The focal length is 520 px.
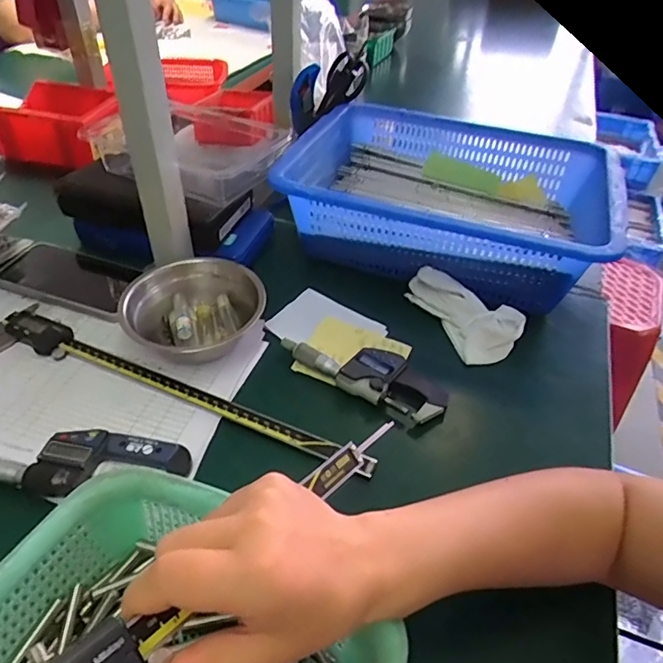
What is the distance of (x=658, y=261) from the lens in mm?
1530

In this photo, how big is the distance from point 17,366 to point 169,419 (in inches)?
6.08

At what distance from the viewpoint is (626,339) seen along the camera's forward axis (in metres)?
0.96

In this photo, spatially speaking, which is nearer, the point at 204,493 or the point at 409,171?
the point at 204,493

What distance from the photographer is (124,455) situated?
0.40 meters

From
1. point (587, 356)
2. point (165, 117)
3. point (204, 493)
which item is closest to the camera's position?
point (204, 493)

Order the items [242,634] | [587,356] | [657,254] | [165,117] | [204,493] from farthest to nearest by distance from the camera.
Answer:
[657,254] > [587,356] > [165,117] > [204,493] > [242,634]

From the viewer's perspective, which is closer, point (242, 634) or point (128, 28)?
point (242, 634)

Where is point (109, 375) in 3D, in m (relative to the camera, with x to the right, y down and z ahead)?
(-0.199, 0.040, 0.468)

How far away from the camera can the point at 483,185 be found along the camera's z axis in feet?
2.00

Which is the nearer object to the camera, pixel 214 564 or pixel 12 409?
pixel 214 564

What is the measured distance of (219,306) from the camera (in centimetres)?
51.7

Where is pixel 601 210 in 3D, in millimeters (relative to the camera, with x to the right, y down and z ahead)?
(272, -122, 527)

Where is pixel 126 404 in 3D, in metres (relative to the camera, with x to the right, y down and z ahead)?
(-0.177, 0.063, 0.452)

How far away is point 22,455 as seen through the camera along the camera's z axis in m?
0.41

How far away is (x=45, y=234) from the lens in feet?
2.49

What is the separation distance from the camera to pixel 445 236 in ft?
1.62

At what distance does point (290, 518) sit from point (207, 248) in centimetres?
36.8

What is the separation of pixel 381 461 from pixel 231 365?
16.7cm

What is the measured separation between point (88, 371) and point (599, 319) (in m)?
0.50

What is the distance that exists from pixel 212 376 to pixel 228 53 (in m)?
1.01

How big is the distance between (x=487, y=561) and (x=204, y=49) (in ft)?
4.37

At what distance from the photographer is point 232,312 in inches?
20.22
